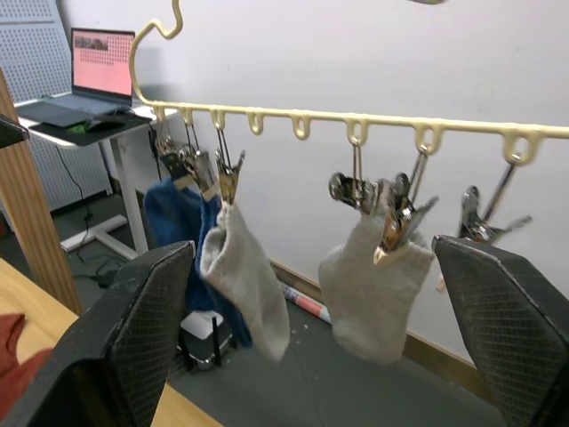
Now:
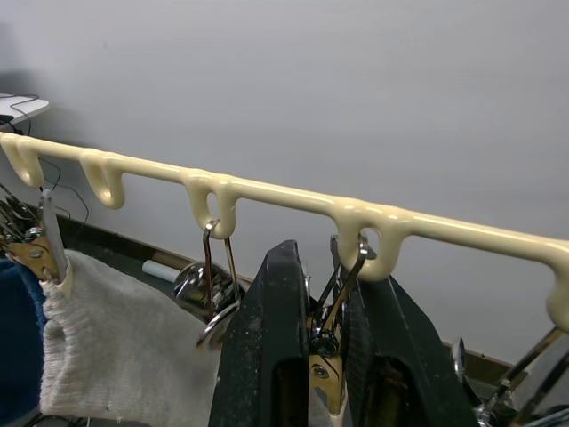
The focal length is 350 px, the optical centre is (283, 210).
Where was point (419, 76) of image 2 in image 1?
[506, 110]
